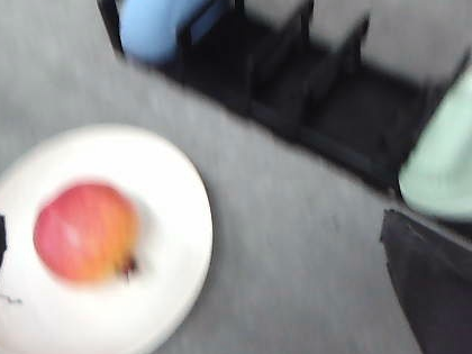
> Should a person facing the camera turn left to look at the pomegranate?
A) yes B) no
B
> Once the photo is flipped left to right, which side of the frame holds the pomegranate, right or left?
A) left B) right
B
